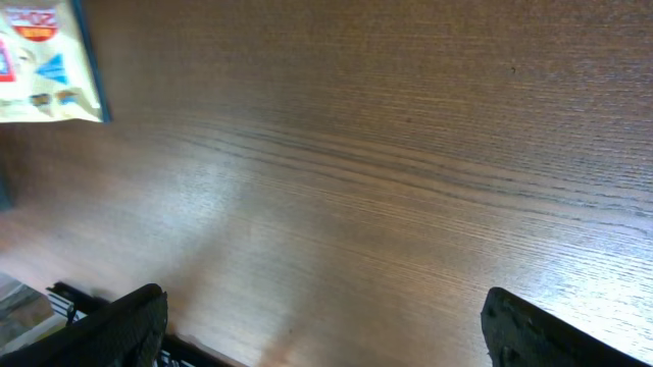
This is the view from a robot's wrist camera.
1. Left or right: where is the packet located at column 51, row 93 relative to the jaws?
left
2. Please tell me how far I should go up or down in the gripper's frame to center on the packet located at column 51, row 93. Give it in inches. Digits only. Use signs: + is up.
0.4
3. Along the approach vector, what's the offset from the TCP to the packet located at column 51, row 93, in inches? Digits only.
11.9
